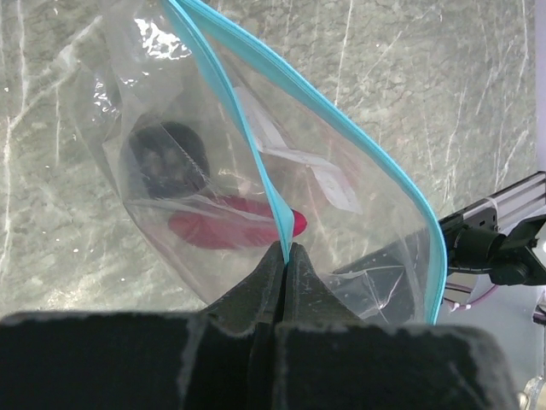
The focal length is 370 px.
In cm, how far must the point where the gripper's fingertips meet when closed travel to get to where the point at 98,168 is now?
22.2

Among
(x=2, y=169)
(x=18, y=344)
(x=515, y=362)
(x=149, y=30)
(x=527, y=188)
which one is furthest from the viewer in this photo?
(x=515, y=362)

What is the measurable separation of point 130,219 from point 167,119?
0.09 m

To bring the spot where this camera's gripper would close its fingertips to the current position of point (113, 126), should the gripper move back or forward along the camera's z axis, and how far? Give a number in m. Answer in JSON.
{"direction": "forward", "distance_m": 0.159}

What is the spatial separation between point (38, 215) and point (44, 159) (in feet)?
0.14

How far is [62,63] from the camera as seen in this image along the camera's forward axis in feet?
0.95

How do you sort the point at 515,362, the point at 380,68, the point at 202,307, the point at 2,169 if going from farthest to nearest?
the point at 515,362 → the point at 380,68 → the point at 202,307 → the point at 2,169

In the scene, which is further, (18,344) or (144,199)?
(144,199)

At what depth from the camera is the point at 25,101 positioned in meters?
0.28

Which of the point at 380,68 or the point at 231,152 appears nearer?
the point at 231,152

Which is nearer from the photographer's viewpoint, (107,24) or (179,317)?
(179,317)

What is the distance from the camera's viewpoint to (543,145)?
2.140ft

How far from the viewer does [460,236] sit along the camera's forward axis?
523mm

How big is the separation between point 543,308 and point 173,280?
765 mm

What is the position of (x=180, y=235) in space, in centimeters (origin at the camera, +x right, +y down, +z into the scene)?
(-7.8, 2.6, 32.3)

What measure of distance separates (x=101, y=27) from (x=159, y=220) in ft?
0.52

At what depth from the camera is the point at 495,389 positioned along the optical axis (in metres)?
0.03

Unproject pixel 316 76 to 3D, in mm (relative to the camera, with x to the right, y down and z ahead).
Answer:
(48, -139, 396)

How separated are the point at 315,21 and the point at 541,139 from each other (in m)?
0.54

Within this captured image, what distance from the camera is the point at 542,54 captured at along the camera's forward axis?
60.9 centimetres

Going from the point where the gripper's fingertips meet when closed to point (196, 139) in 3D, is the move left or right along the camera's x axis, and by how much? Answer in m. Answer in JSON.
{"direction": "left", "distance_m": 0.072}

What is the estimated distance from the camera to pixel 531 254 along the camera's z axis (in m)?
0.41

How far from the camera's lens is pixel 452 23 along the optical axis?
0.49 meters

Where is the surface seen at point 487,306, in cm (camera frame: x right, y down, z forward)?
(38.3, 18.1, 62.0)

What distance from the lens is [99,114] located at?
0.30 metres

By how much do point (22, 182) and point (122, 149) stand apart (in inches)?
2.86

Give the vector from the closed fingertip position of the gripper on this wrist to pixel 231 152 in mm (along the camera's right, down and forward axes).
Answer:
(-43, -64, 176)
